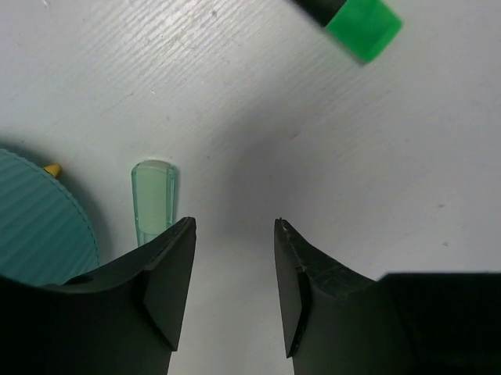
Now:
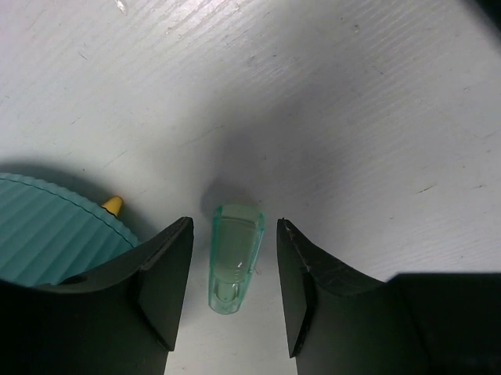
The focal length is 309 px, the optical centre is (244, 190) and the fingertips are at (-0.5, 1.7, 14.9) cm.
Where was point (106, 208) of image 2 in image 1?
[48, 172]
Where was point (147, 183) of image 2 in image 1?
[79, 148]
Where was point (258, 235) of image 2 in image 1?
[170, 183]
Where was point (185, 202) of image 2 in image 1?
[112, 164]
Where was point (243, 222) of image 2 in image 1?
[155, 173]
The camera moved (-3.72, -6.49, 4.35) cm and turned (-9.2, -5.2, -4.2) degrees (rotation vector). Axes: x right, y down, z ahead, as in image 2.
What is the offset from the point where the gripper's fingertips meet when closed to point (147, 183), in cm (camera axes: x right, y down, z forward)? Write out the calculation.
Same point in image 1: (79, 148)
Lens distortion: small
Without the rotation = (79, 148) rotated by (9.2, 5.2, 4.2) degrees = (113, 88)
Disparity in y = 88 - 183 = -95 px
Pixels from centre = 88 - 190 = -102 px
Depth = (focal length * move down - pixels from centre * move ahead) / disparity = (309 * (-6.49) - (-102) * 4.35) / (-95) = (-2005.41 - (-443.7)) / (-95) = -1561.71 / (-95) = 16.4 cm
Right of the camera = (x - centre x) * depth / focal length = (147 - 244) * 16.4 / 309 = -5.1 cm
Down from the camera = (y - centre y) * depth / focal length = (183 - 190) * 16.4 / 309 = -0.4 cm
Offset = (right, down, depth) - fingertips = (-5.1, -0.4, 16.4) - (-0.5, 1.7, 14.9) = (-4.6, -2.1, 1.5) cm
Between the fingers? no
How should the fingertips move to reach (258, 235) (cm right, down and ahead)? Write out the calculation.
Same point in image 1: (170, 183)
Lens distortion: small
Without the rotation = (170, 183) rotated by (9.2, 5.2, 4.2) degrees = (201, 129)
Disparity in y = 129 - 235 = -106 px
Pixels from centre = 129 - 190 = -61 px
Depth = (focal length * move down - pixels from centre * move ahead) / disparity = (309 * (-6.49) - (-61) * 4.35) / (-106) = (-2005.41 - (-265.35)) / (-106) = -1740.06 / (-106) = 16.4 cm
Right of the camera = (x - centre x) * depth / focal length = (258 - 244) * 16.4 / 309 = 0.7 cm
Down from the camera = (y - centre y) * depth / focal length = (235 - 190) * 16.4 / 309 = 2.4 cm
Offset = (right, down, depth) - fingertips = (0.7, 2.4, 16.4) - (-0.5, 1.7, 14.9) = (1.2, 0.7, 1.5) cm
Between the fingers? maybe
